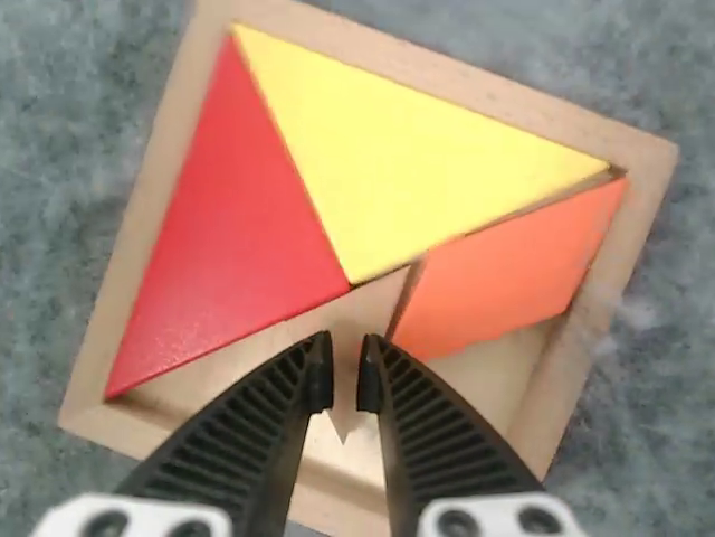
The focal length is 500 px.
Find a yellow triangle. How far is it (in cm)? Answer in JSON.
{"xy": [406, 170], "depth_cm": 12.4}
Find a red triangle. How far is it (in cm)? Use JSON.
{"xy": [244, 260], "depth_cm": 12.6}
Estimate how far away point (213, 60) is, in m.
0.125
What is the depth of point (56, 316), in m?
0.139
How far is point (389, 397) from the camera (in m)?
0.103
